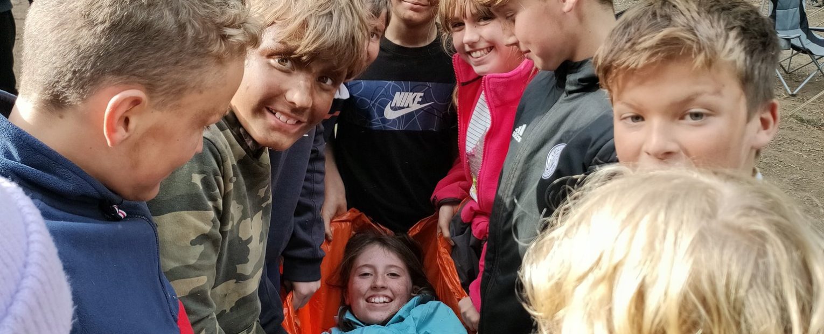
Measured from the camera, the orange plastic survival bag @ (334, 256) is 2.790 m away.
